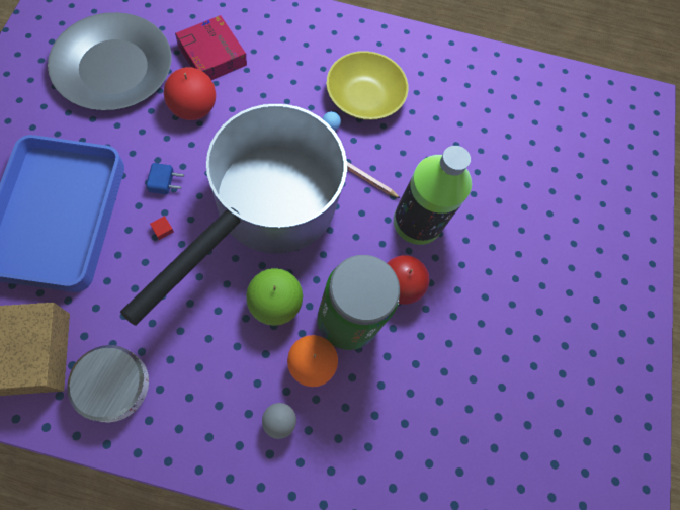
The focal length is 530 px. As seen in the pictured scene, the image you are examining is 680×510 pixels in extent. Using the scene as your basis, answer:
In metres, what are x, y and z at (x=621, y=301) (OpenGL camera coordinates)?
(0.376, -0.062, -0.739)

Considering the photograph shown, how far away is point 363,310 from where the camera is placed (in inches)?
21.37

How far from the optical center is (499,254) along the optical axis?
0.743 meters

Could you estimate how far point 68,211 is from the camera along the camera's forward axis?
0.690 meters

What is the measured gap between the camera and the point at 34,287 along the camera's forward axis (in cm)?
65.4

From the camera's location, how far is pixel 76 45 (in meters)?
0.774

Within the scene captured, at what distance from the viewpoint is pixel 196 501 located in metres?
1.346

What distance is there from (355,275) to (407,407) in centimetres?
20.4

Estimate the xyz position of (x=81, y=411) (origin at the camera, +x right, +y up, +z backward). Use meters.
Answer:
(-0.287, -0.174, -0.579)

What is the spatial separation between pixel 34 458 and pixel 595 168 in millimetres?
1430

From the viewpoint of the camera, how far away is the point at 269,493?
0.605m

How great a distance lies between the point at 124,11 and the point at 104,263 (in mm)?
417

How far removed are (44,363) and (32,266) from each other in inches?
5.93

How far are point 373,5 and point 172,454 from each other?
5.984ft

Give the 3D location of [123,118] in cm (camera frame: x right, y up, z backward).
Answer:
(-31.0, 19.5, -75.1)

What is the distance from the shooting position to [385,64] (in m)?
0.806

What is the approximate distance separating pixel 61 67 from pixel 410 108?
515mm

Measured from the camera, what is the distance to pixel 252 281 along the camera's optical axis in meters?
0.639
